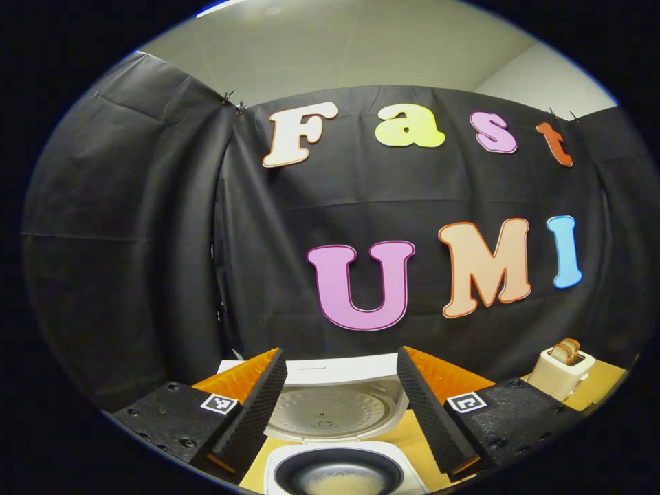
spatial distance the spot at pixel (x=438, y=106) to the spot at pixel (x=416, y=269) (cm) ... 74.7
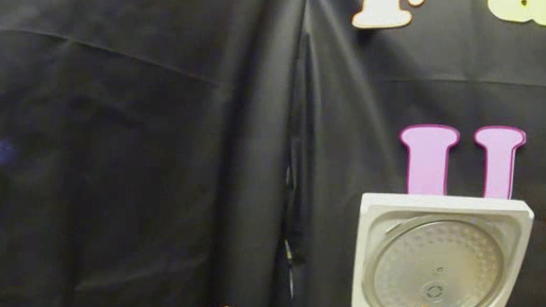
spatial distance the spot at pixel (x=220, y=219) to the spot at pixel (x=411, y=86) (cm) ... 64.0
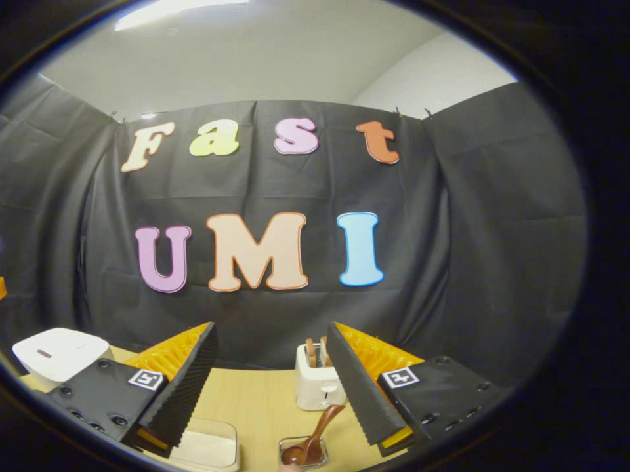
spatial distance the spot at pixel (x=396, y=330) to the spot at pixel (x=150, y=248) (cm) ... 107.1
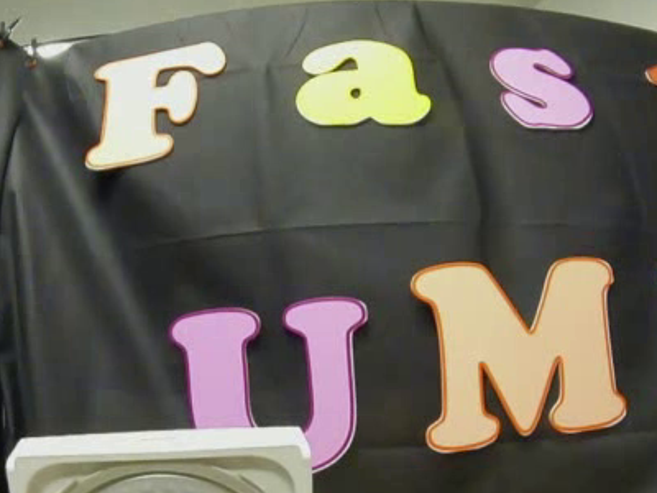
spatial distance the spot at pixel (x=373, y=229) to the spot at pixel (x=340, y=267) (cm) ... 9.2
